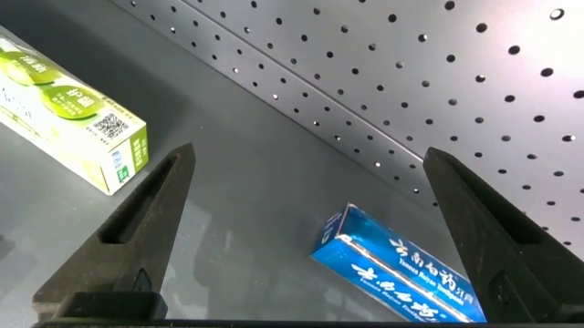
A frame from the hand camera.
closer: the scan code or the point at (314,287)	The scan code
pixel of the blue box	(396,268)
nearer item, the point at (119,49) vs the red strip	Not in the image
